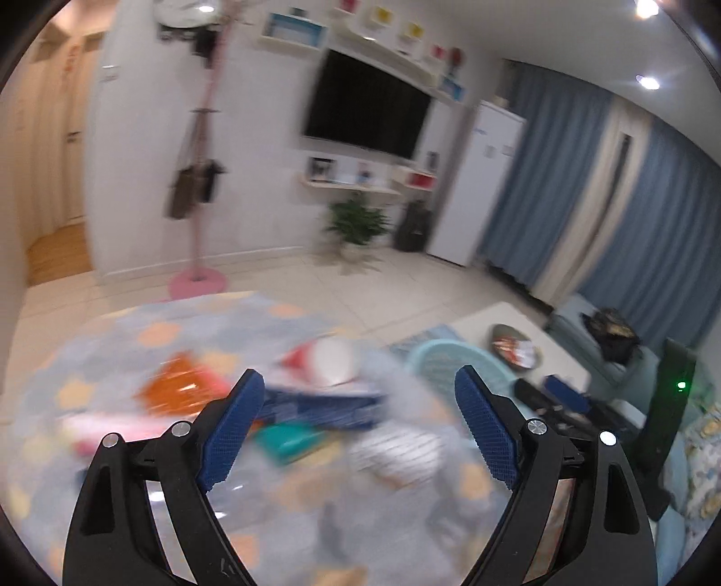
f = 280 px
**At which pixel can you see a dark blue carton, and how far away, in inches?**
(325,406), 9.3 in

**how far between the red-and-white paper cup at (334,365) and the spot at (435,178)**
approximately 98.8 in

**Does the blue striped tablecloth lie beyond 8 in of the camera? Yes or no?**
No blue striped tablecloth in view, so I can't say.

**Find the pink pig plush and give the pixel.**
There isn't a pink pig plush in this view.

